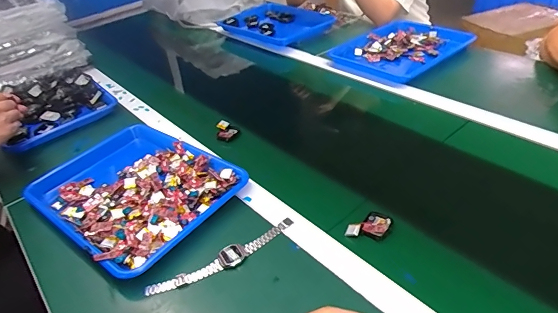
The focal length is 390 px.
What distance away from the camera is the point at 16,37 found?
0.960 meters

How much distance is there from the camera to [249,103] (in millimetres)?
1863

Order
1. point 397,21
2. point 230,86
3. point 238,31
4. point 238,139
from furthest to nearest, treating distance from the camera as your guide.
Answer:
point 230,86
point 238,31
point 397,21
point 238,139

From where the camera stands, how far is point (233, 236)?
0.564 m

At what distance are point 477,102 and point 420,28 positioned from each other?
1.147 ft

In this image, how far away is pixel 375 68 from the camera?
3.059 feet

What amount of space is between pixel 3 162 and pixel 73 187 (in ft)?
0.750

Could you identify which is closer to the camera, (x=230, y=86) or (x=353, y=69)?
(x=353, y=69)

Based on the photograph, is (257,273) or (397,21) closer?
(257,273)

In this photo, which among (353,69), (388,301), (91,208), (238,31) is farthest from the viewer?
(238,31)

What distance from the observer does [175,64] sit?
161.5cm

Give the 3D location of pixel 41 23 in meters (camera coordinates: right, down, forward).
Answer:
(-0.611, -0.342, 1.007)

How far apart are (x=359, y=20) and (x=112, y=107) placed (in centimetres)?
75.2

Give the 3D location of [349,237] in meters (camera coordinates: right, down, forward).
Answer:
(0.098, 0.112, 0.543)

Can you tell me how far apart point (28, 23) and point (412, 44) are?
0.944 meters

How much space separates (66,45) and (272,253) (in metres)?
0.852

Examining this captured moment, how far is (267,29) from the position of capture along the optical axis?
3.803 feet

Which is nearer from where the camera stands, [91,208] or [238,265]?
[238,265]

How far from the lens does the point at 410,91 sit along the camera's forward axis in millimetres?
835

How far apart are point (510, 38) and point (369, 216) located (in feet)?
5.897

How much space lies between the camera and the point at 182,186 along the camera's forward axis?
24.99 inches

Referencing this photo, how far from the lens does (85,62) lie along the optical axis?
1.080 m

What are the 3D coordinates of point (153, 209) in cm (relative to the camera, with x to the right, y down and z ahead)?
(-19.1, 8.1, 59.7)
